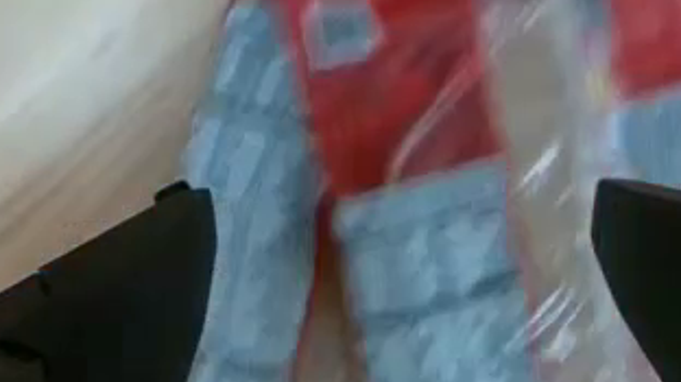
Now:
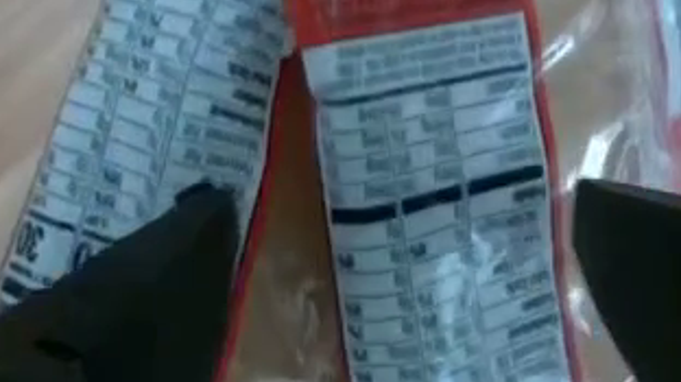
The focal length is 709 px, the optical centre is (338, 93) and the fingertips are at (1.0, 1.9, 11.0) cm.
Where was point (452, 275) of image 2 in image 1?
[451, 361]
